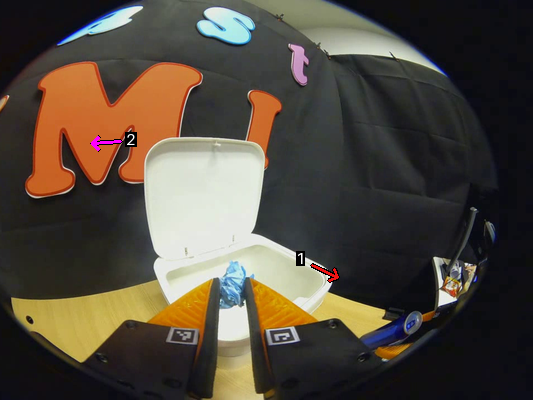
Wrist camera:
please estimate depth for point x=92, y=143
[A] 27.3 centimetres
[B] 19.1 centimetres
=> [B]
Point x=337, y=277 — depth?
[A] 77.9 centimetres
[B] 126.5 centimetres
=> [A]
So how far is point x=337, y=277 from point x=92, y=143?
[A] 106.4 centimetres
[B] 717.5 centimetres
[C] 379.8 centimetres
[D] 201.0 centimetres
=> [A]
